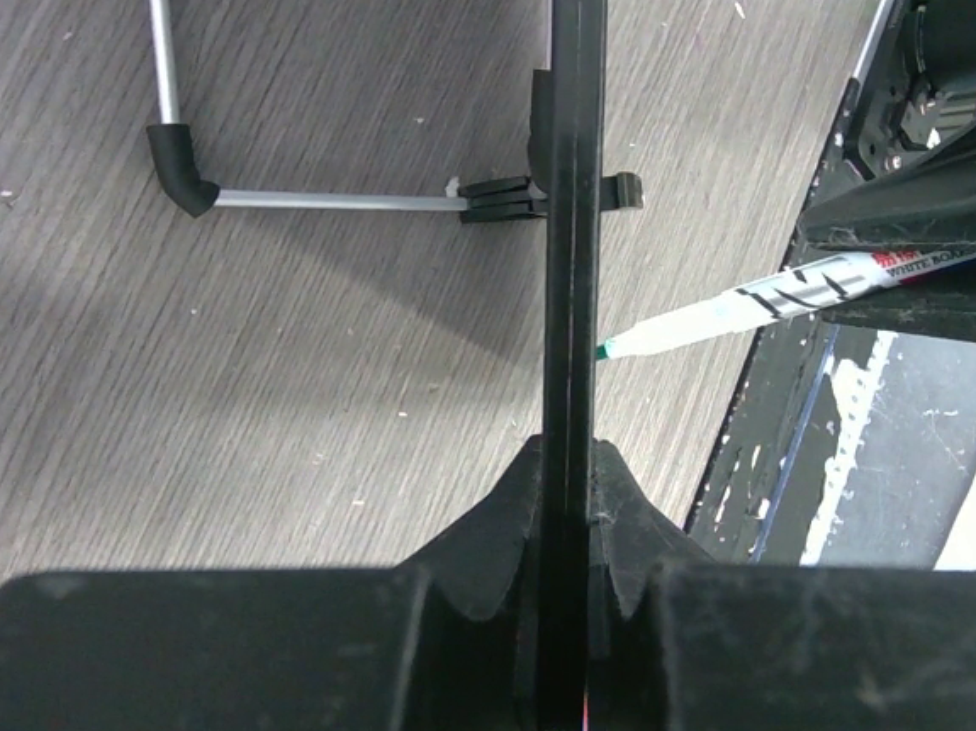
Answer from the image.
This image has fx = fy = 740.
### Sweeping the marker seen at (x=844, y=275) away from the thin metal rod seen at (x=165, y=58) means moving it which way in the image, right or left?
right

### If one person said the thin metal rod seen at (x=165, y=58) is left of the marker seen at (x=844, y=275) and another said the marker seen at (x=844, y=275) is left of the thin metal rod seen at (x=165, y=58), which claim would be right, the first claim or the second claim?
the first claim

